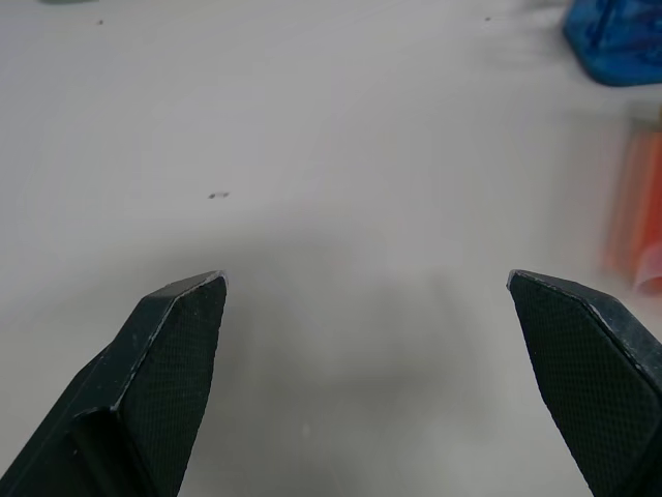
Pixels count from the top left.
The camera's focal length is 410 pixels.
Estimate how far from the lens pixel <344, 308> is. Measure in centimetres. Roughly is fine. ~15 centimeters
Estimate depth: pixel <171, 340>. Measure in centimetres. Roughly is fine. ~7 centimeters
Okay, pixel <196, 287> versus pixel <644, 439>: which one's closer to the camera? pixel <644, 439>
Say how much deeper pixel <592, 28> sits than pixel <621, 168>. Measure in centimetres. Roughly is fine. ~4 centimeters
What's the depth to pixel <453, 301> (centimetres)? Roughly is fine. ~15 centimeters
